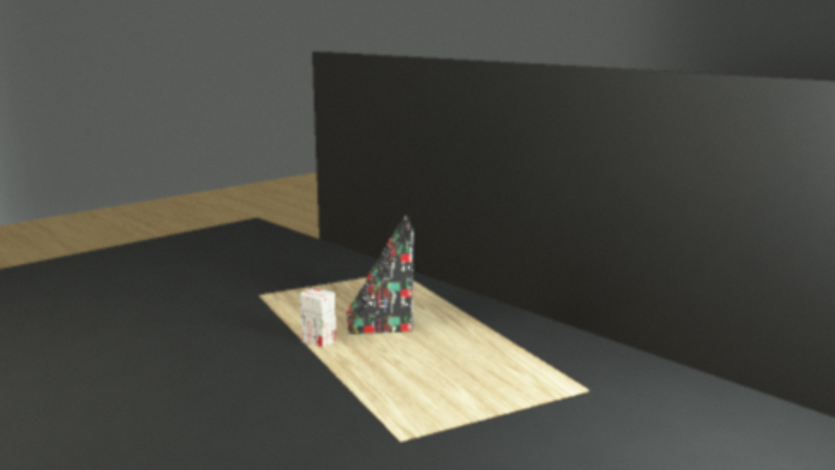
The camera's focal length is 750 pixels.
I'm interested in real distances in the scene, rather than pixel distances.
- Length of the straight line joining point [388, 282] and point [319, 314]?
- 11.4 cm
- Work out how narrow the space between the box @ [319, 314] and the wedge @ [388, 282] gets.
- 3.1 cm
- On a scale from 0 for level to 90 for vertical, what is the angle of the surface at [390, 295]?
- 90 deg
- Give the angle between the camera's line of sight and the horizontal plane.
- 16 deg
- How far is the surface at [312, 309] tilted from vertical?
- 0 deg
